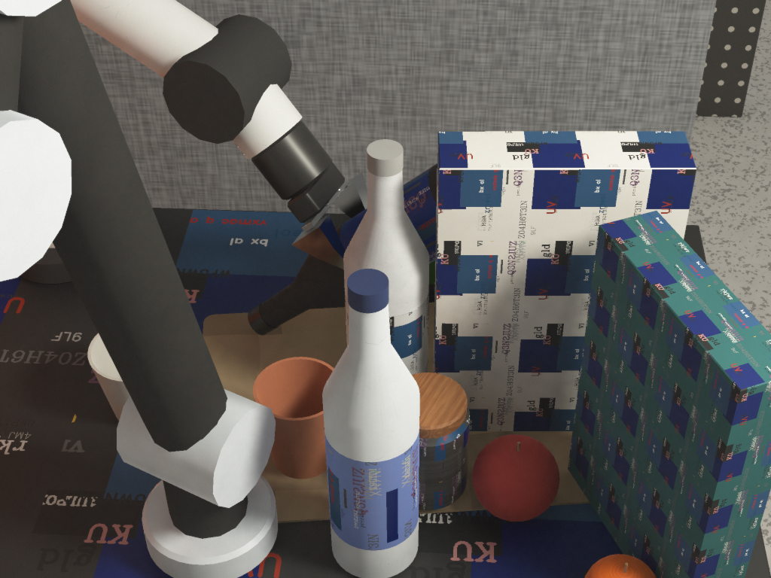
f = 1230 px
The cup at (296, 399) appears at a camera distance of 114.9 centimeters.
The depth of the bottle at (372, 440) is 93.5 centimeters.
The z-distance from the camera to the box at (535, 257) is 103.6 centimeters.
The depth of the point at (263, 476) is 113.7 centimeters.
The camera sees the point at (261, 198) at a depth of 165.3 centimeters.
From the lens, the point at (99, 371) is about 113.6 centimeters away.
